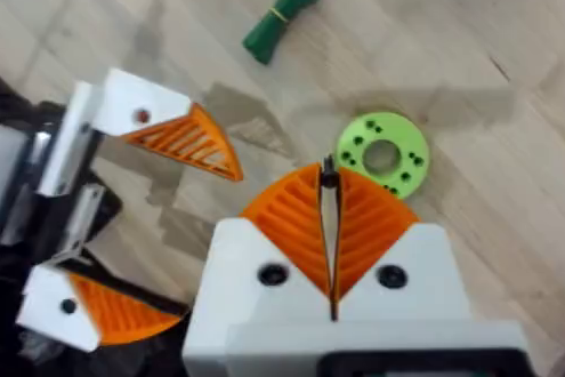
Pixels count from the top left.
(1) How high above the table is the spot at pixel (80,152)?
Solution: The spot at pixel (80,152) is 179 mm above the table.
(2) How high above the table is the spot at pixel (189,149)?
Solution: The spot at pixel (189,149) is 159 mm above the table.
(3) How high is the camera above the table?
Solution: The lens's height over the table is 421 mm.
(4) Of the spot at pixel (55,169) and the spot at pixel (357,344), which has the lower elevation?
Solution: Of the spot at pixel (55,169) and the spot at pixel (357,344), the spot at pixel (55,169) is lower.
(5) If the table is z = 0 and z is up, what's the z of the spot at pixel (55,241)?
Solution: Measured up from the table, the spot at pixel (55,241) is at 178 mm.
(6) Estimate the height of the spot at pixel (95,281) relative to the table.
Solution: Relative to the table, the height of the spot at pixel (95,281) is 178 mm.
